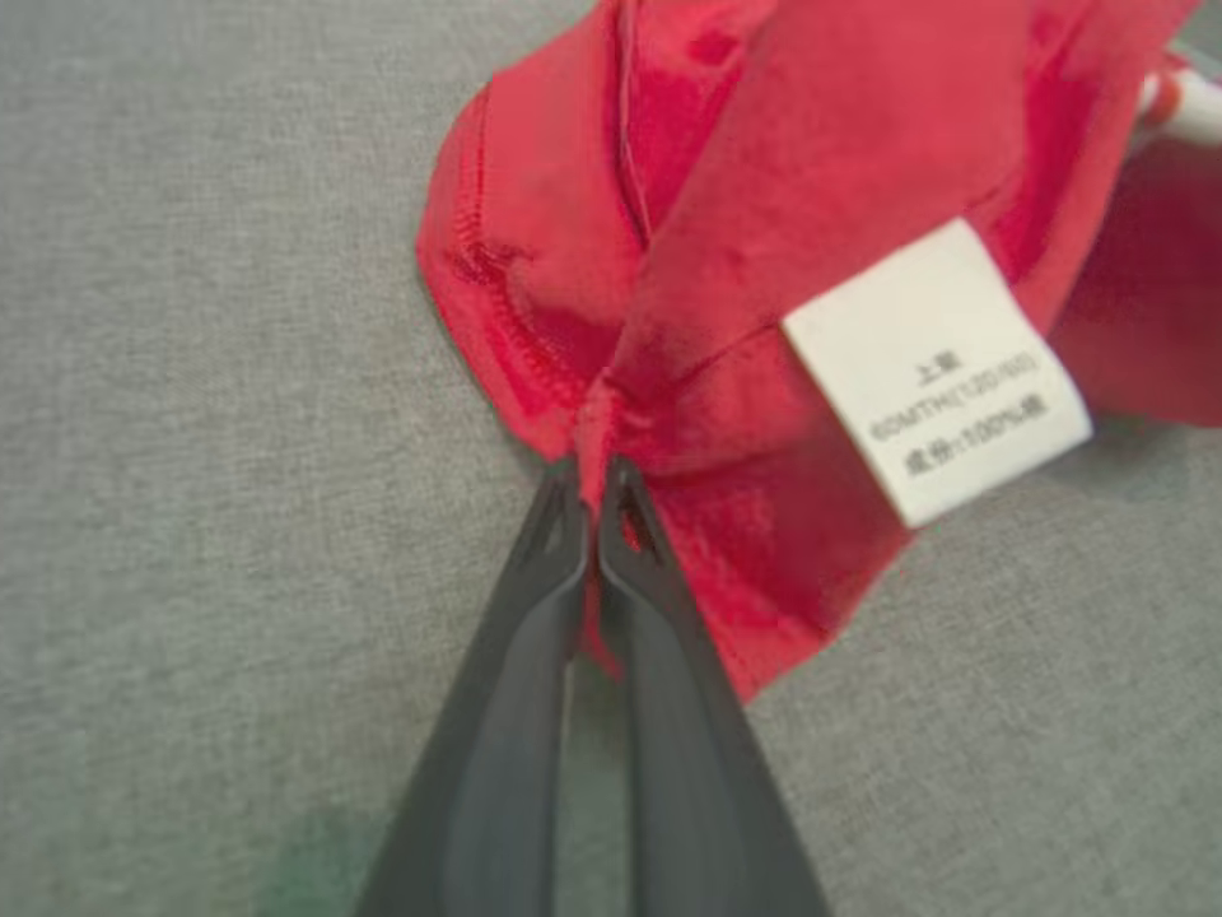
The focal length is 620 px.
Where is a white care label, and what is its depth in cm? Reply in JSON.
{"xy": [936, 368], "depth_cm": 7.5}
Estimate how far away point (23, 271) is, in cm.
11.5
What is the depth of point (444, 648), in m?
0.098
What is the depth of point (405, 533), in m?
0.105
